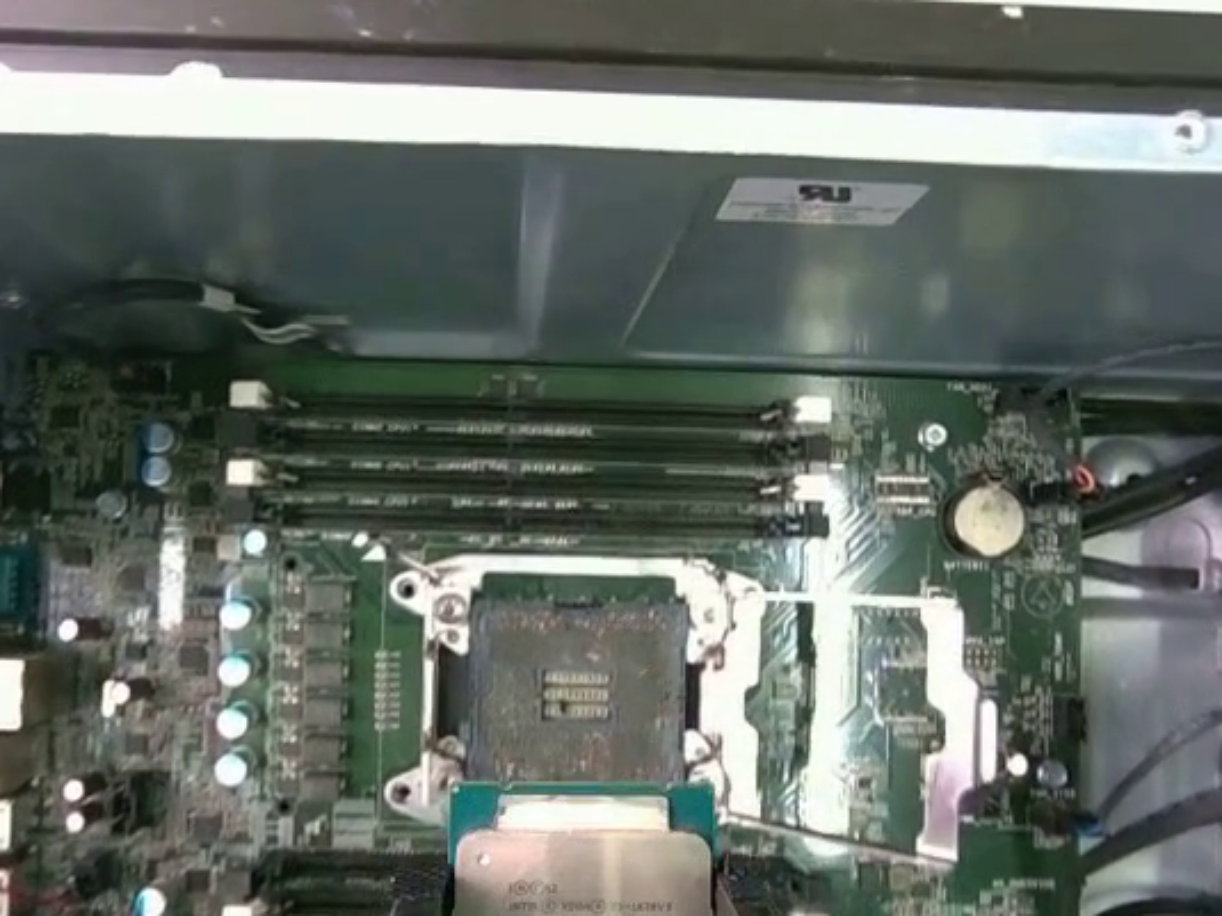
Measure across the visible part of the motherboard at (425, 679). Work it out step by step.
True size: about 28.2 cm
Endpoints: (64, 687), (1075, 666)
Size in pixels = sqrt((1075 - 64)^2 + (687 - 666)^2) = 1011 px
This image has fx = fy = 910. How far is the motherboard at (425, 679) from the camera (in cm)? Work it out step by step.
Depth = focal length * true size / size in pixels = 910 * 28.2 / 1011 = 25.4 cm
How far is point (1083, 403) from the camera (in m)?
0.272
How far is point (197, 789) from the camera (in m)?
0.247
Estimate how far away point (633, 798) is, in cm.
16.0
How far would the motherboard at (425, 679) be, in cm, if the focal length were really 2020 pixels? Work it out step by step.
Depth = focal length * true size / size in pixels = 2020 * 28.2 / 1011 = 56.3 cm
